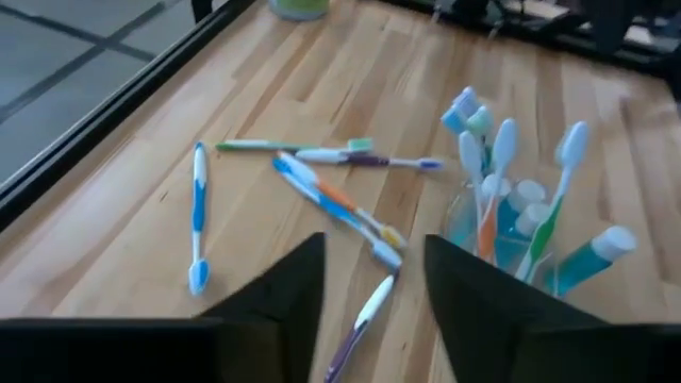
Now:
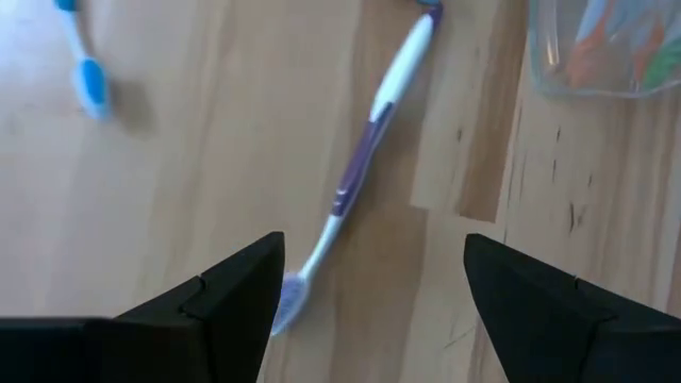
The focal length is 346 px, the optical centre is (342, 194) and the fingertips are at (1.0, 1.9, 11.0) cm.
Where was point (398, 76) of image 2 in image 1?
[371, 307]
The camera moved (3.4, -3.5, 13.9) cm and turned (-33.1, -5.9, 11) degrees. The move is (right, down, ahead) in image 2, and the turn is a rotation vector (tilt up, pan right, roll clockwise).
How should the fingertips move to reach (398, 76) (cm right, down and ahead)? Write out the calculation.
Same point in image 1: (371, 307)
Lens distortion: small, but there's too little parallax to triangulate reliably
Depth by eye: about 17.7 cm
Right of the camera = (x - centre x) * depth / focal length = (398 - 342) * 17.7 / 346 = 2.9 cm
Down from the camera = (y - centre y) * depth / focal length = (76 - 194) * 17.7 / 346 = -6.0 cm
From the fingertips = (right, down, depth) - fingertips = (2.9, -6.0, 17.7) - (1.0, 1.9, 11.0) = (1.9, -7.9, 6.7) cm
Between the fingers? no
